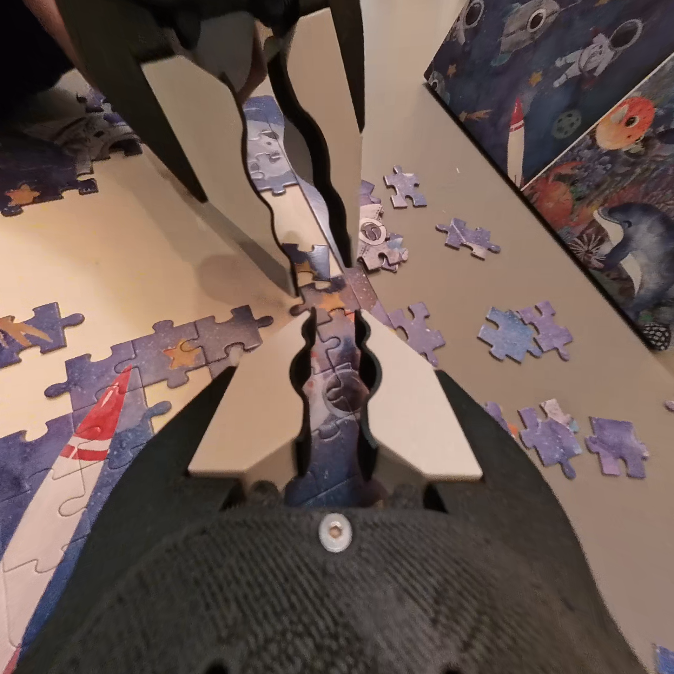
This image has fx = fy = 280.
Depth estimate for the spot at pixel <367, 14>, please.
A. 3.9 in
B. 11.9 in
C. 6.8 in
B
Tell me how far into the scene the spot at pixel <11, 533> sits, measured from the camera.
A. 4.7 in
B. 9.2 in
A
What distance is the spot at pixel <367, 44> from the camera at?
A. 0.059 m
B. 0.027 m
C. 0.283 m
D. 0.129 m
C
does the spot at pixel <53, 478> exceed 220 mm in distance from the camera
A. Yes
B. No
B
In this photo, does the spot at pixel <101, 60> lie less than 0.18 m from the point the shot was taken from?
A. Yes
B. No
A
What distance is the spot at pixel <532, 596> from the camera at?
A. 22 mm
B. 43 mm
B
